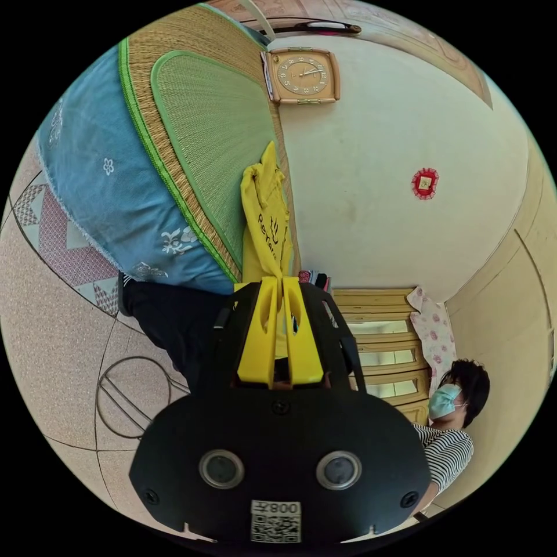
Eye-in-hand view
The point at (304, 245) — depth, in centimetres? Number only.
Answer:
166.8
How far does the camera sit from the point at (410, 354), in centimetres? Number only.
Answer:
159.9
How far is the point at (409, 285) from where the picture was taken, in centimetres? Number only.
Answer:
200.1
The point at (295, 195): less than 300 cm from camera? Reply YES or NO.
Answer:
YES
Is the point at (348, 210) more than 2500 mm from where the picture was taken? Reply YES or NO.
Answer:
NO
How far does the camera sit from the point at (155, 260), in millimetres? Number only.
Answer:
258
